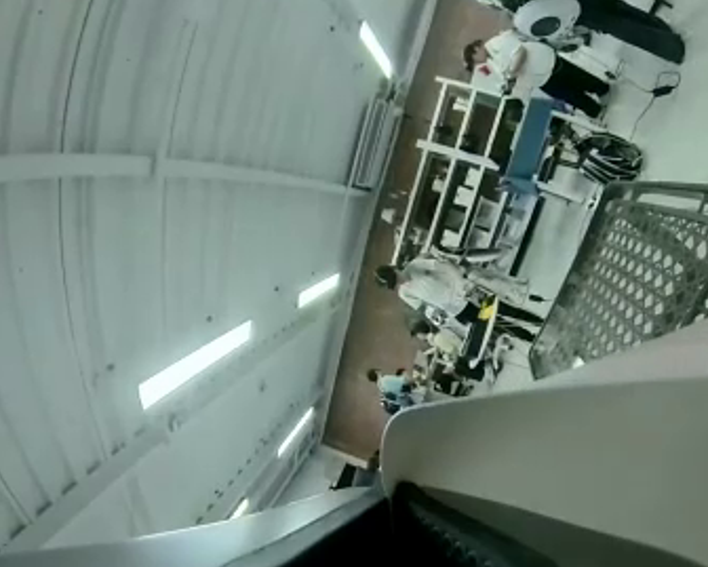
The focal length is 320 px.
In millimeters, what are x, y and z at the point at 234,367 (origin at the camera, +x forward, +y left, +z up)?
(3672, 1468, -991)

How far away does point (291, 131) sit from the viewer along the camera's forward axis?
135.09 inches

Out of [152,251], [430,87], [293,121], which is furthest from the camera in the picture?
[430,87]

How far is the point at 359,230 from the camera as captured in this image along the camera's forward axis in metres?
5.492

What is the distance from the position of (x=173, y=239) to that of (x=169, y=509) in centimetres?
297.1

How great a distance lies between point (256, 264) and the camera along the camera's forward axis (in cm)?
358.3

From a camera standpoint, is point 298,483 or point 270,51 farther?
point 298,483

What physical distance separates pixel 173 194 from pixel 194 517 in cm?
388.5

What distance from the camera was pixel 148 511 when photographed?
2530mm

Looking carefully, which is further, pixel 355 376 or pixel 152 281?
pixel 355 376

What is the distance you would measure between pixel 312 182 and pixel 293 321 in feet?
6.822

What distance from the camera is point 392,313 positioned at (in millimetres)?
5317

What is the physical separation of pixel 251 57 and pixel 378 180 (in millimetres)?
3065

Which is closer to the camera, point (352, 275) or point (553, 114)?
point (553, 114)

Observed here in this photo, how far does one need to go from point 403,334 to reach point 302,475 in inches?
127.27

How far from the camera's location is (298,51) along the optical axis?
301.0 cm

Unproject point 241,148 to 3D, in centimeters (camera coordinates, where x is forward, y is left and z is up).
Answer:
(285.3, 104.9, 126.1)

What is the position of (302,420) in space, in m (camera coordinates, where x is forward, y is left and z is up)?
(5.122, 0.938, -2.346)

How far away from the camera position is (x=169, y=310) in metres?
2.583

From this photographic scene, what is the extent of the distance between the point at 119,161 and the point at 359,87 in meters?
3.663

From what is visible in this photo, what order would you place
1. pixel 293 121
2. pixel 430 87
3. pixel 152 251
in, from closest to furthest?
pixel 152 251, pixel 293 121, pixel 430 87

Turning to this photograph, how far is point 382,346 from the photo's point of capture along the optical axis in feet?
17.773

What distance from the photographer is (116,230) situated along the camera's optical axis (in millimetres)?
1955
